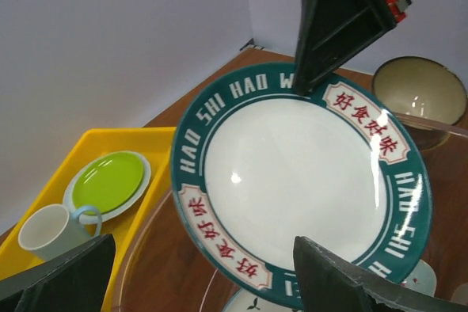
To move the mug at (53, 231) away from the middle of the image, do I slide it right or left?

left

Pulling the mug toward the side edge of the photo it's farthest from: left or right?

right

